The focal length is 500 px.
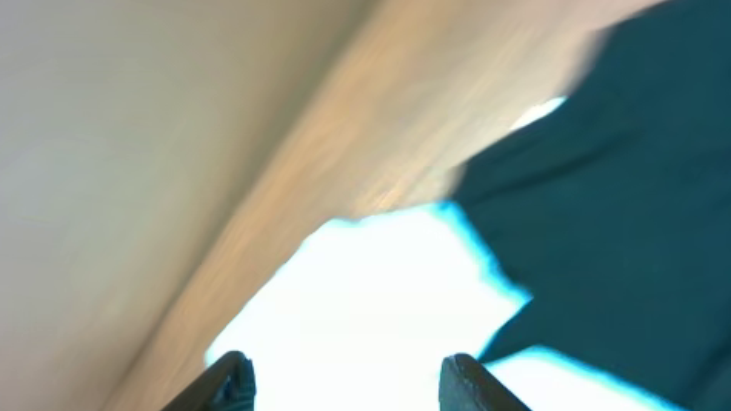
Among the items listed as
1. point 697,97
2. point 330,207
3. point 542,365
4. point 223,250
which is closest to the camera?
point 697,97

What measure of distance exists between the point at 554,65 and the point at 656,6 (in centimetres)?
8.1

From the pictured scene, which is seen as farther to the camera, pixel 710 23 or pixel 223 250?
pixel 223 250

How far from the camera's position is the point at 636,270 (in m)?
0.37

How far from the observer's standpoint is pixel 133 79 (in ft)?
1.37

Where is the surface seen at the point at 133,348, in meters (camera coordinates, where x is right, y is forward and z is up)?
(-0.336, 0.710, -0.207)

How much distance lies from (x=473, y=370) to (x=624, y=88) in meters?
0.37

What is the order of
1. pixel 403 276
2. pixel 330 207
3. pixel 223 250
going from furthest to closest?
pixel 223 250 > pixel 330 207 > pixel 403 276

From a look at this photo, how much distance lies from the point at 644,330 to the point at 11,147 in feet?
1.65

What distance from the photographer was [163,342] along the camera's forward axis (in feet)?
2.26

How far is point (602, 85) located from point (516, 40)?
86 millimetres

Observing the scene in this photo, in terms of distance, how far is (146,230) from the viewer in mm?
556

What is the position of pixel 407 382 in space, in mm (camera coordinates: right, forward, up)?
(38, 469, -164)

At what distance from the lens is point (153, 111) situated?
45.4 cm

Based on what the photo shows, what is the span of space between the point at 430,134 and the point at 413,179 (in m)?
0.05

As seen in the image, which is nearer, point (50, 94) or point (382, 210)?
point (50, 94)

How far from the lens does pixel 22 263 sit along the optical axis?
47.1 cm

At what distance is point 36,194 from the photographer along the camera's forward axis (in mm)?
430

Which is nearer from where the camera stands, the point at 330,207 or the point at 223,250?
the point at 330,207

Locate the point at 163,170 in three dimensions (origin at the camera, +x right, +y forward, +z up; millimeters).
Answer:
(-211, 512, 37)

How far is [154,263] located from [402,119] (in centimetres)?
35.4

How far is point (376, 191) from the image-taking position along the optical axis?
0.51 m

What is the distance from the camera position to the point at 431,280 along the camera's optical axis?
46.5 cm
